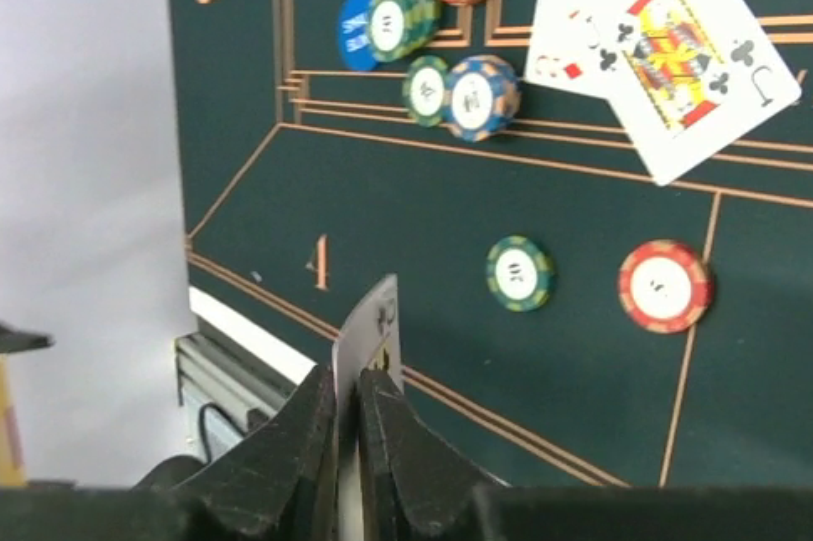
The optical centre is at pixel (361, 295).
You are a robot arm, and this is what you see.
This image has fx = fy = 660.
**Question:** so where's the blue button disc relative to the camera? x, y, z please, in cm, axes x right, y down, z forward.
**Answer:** -0.4, -15.6, 42.1

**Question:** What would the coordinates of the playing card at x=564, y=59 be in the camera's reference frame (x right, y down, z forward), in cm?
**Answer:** 9.5, -11.1, 30.7

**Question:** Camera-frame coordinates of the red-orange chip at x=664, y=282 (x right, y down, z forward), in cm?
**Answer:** 13.0, -0.6, 28.2

